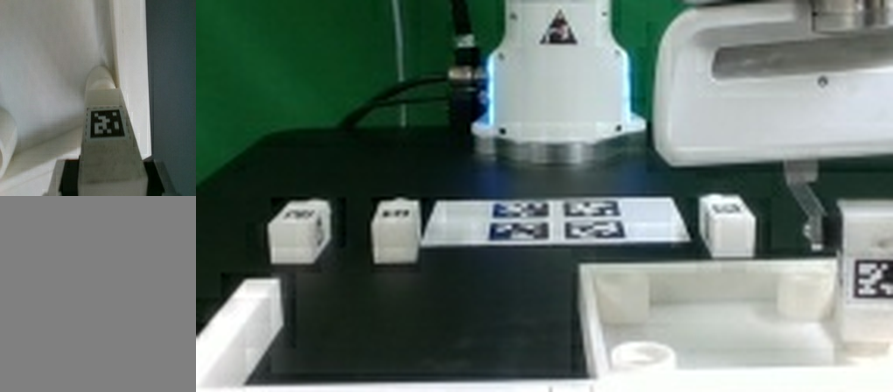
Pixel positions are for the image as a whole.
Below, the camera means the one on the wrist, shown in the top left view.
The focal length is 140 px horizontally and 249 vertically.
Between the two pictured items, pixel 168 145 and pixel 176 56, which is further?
pixel 168 145

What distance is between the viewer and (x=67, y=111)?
161 millimetres

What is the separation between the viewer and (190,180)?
0.665 feet

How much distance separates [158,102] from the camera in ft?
0.564

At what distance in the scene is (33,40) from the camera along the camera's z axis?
143 mm

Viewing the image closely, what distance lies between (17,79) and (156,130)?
16.8cm

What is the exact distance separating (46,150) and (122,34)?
0.109 meters

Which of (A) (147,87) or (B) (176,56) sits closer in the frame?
(A) (147,87)

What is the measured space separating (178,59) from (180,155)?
7.9 cm

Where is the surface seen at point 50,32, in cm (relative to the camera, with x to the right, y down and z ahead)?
(-5.1, -3.7, 14.3)

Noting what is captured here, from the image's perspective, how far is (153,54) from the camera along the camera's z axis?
0.521ft

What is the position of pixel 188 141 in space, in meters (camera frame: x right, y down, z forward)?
(0.121, 0.034, 0.188)

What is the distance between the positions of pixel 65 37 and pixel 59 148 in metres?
0.068

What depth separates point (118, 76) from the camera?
0.133m

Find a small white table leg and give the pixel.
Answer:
[107,131]

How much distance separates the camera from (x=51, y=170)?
0.478 feet

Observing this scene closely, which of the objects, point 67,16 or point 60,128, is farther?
point 60,128

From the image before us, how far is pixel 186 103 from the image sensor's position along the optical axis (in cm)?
17.6
